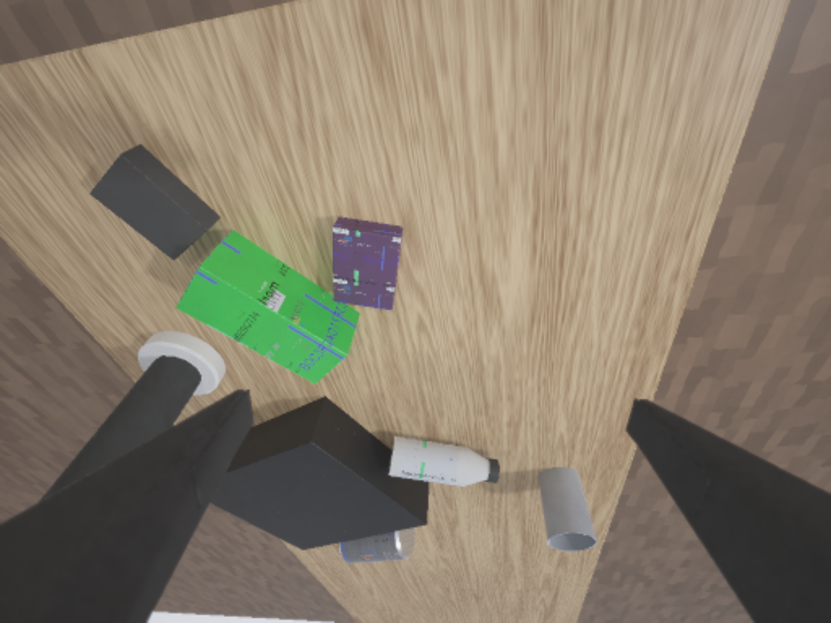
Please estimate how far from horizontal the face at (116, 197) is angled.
0 deg
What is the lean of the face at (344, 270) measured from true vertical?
90 deg
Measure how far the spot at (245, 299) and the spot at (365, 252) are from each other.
10 cm
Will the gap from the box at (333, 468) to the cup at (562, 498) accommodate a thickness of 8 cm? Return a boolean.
true
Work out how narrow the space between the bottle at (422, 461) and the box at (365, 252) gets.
22 cm
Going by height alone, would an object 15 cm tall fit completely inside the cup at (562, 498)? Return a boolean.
false
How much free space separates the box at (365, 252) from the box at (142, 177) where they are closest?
10 cm
